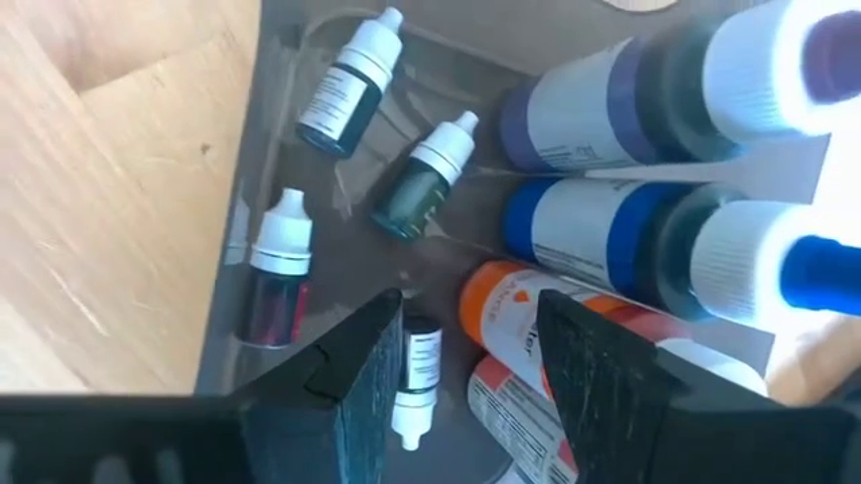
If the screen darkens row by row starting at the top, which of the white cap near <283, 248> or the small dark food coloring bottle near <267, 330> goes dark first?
The white cap.
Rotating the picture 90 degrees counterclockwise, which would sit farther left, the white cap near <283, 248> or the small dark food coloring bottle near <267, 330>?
The white cap.
